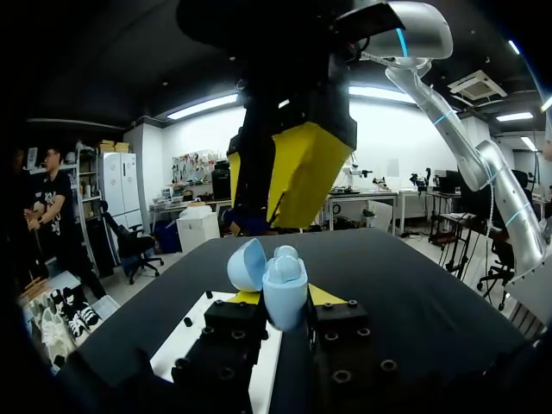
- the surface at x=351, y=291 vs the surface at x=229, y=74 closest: surface at x=351, y=291
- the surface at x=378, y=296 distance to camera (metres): 0.27
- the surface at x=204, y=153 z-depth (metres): 3.02
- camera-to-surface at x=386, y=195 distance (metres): 2.12
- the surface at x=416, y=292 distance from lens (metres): 0.25
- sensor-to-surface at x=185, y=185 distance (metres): 3.13
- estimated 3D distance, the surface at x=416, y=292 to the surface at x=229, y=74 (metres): 3.55
